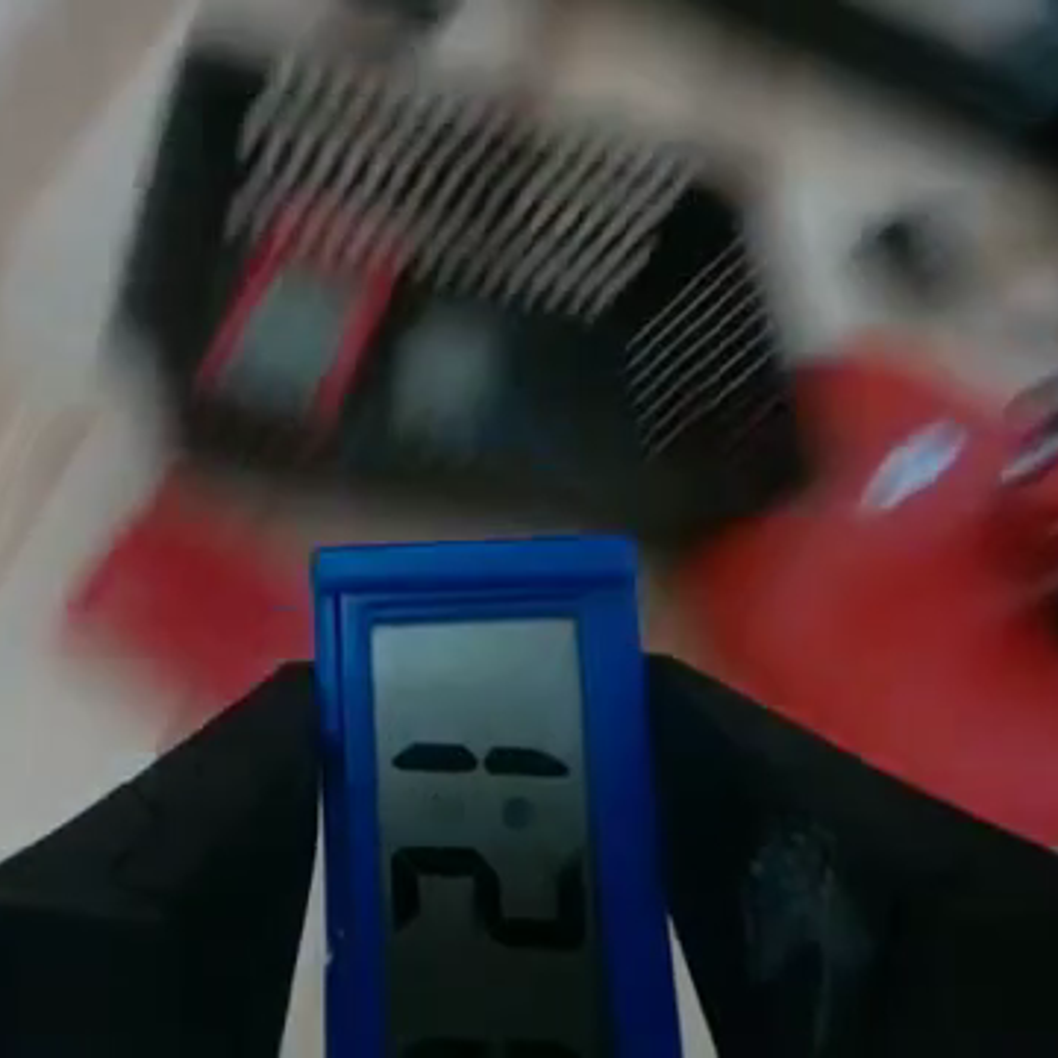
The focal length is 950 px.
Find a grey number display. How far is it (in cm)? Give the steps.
Location: (477, 794)
Opposite edges: (380, 845), (588, 835)
Apparent span = sqrt((588 - 380)^2 + (845 - 835)^2) = 208 px
True span ≈ 1.9 cm
Depth = focal length * true span / apparent span = 950 * 1.9 / 208 = 8.7 cm
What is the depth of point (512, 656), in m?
0.092
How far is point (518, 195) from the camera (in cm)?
25.4
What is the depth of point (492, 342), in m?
0.254
